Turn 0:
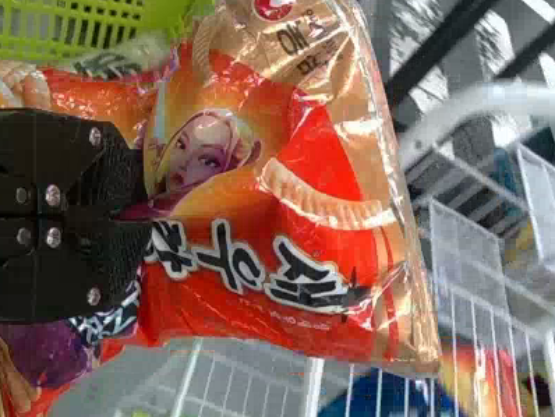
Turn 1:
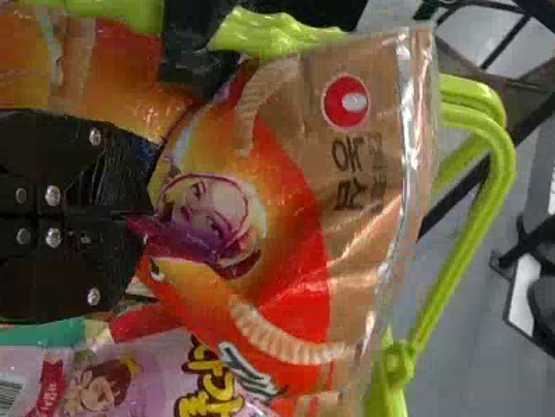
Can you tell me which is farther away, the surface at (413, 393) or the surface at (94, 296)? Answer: Of the surface at (413, 393) and the surface at (94, 296), the one sitting further away is the surface at (413, 393).
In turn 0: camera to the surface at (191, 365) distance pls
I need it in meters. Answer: The range from the camera to the surface at (191, 365) is 0.595 m.
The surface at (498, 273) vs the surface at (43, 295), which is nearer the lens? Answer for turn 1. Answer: Measured from the camera, the closer of the surface at (498, 273) and the surface at (43, 295) is the surface at (43, 295).
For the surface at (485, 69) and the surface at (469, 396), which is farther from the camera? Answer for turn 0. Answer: Of the two, the surface at (485, 69) and the surface at (469, 396), the farther is the surface at (485, 69).
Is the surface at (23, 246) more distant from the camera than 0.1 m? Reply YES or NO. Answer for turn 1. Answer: YES
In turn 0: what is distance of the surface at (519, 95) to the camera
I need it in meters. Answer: The z-distance from the camera to the surface at (519, 95) is 0.331 m.
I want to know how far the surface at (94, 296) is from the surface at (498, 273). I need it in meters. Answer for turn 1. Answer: The distance from the surface at (94, 296) to the surface at (498, 273) is 1.975 m.
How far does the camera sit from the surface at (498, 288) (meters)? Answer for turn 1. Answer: From the lens, the surface at (498, 288) is about 1.874 m away.
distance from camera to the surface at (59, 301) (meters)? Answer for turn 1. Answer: Seen from the camera, the surface at (59, 301) lies at a depth of 0.142 m.
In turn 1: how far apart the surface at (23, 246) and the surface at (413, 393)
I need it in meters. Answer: The distance from the surface at (23, 246) to the surface at (413, 393) is 1.497 m.
